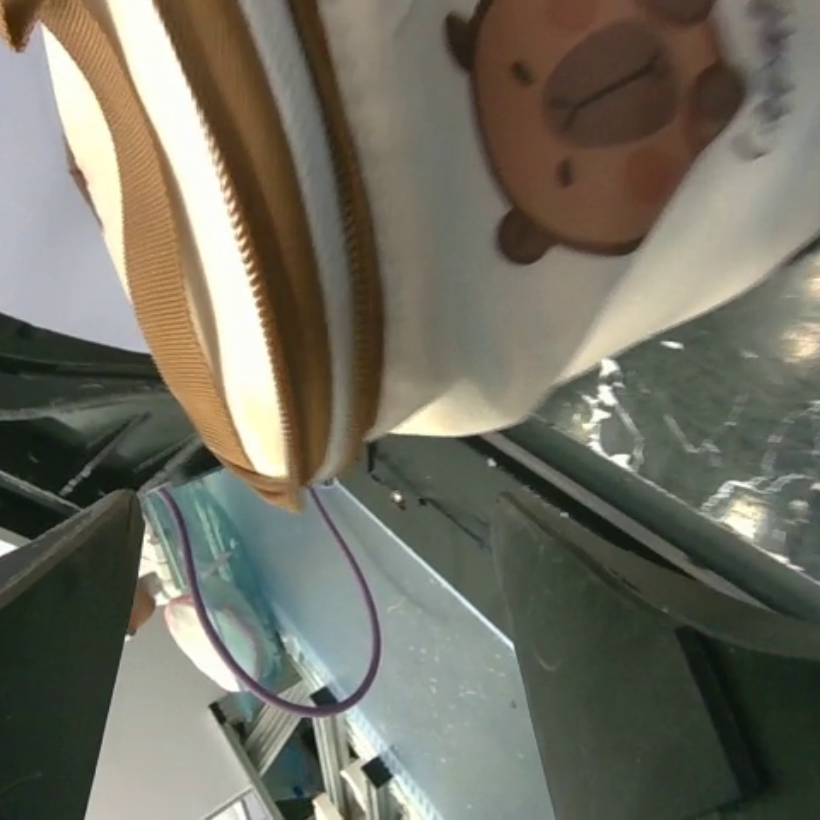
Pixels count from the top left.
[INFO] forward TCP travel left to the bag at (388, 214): 2.1 centimeters
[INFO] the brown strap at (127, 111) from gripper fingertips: 8.7 centimeters
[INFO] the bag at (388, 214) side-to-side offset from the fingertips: 1.4 centimeters to the right
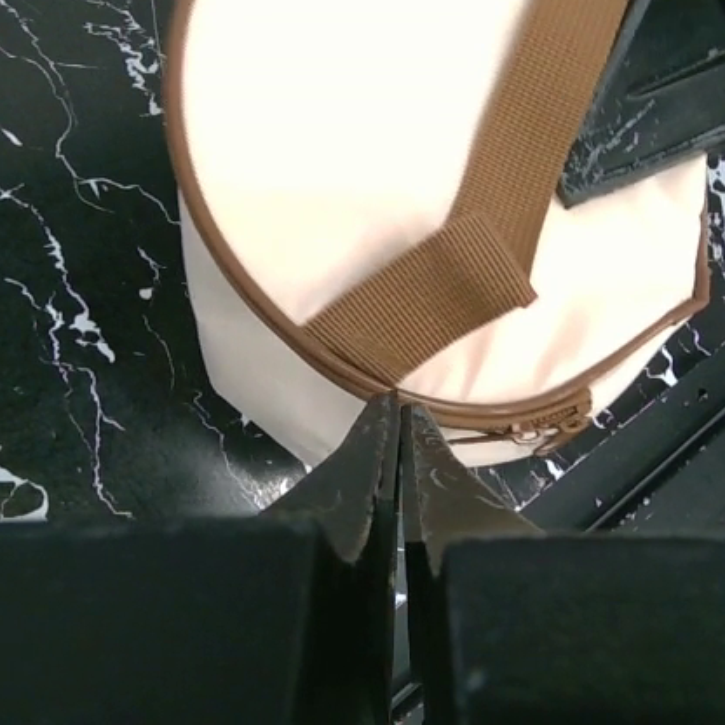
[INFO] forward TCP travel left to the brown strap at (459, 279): 3.5 centimeters
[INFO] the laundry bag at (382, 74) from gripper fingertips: 9.3 centimeters
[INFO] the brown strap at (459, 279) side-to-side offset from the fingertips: 1.3 centimeters to the right
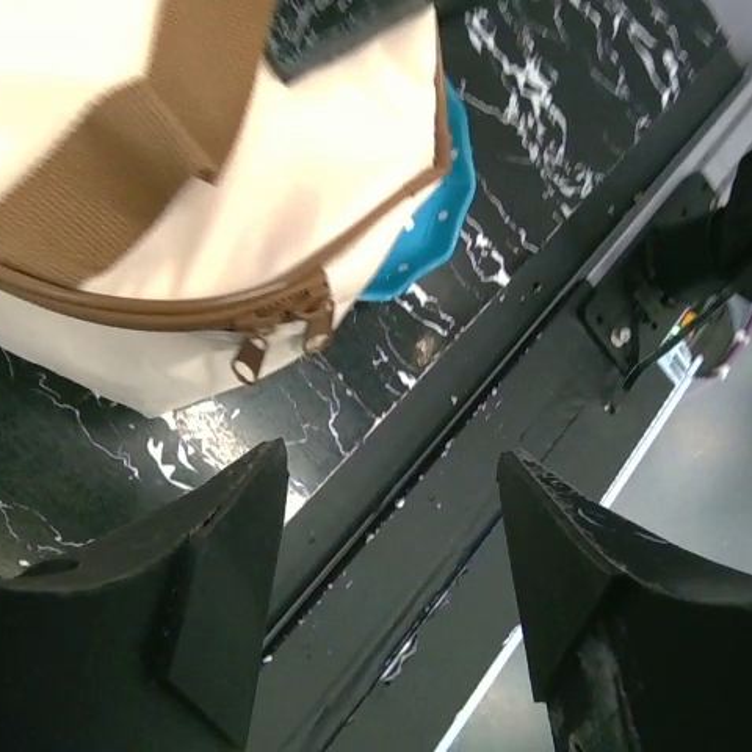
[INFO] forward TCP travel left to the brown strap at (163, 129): 3.9 centimeters
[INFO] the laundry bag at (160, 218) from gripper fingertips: 7.9 centimeters
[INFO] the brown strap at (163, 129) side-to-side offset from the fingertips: 4.8 centimeters to the left
